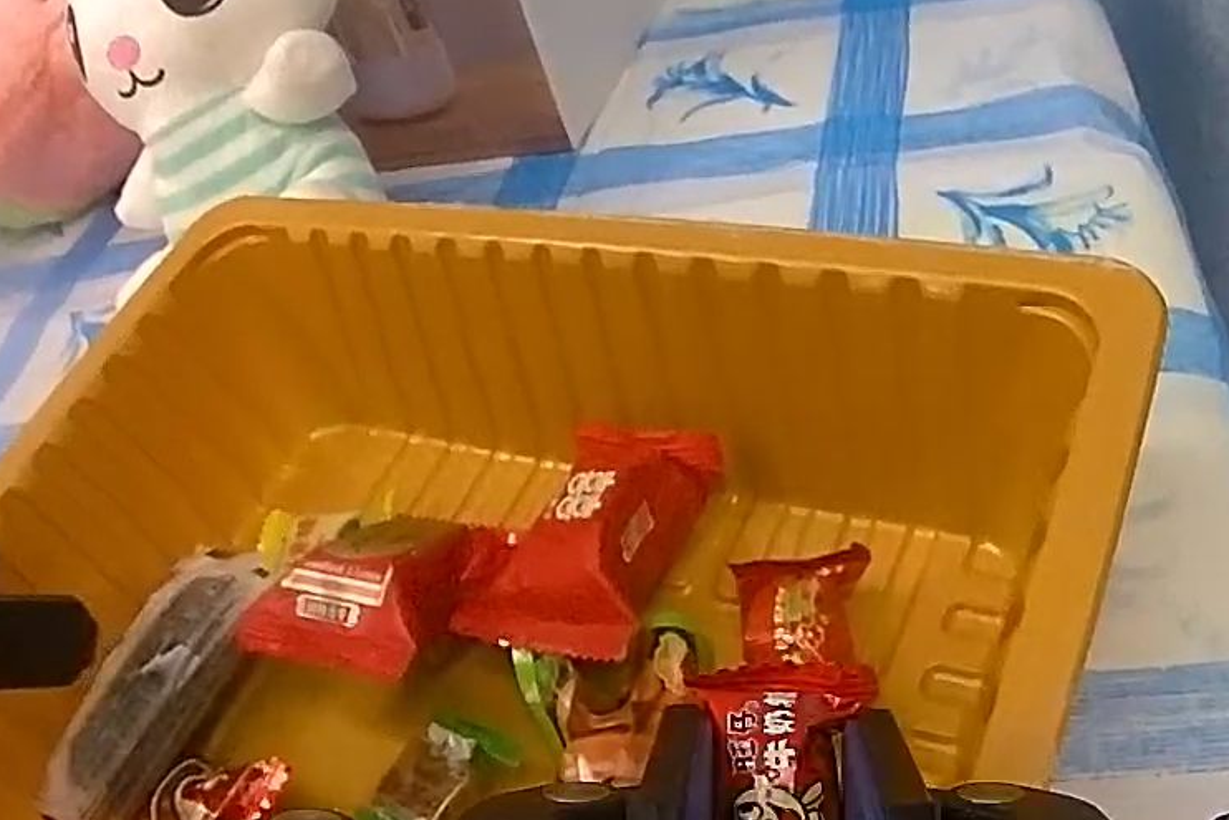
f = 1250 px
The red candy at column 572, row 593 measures 3.1cm across.
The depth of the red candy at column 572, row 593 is 26.4cm.
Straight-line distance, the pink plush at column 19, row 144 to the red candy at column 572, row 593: 37.3cm.
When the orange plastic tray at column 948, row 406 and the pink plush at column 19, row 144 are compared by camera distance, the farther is the pink plush.
